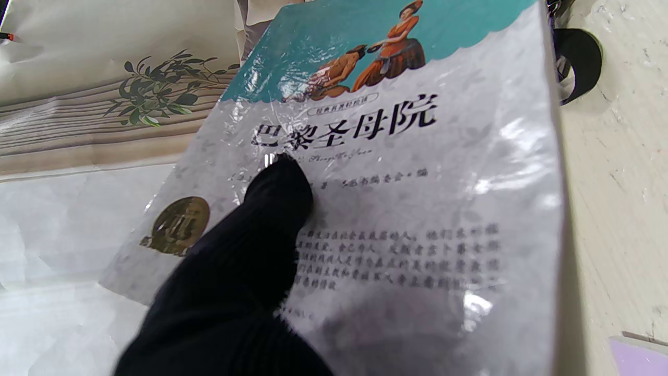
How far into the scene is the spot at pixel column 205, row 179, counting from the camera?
It's about 14 cm away.

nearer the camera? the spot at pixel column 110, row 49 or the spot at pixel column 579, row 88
The spot at pixel column 579, row 88 is nearer the lens.

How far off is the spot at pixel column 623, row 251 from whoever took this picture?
Roughly 24 cm.

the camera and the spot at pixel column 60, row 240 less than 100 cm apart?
yep

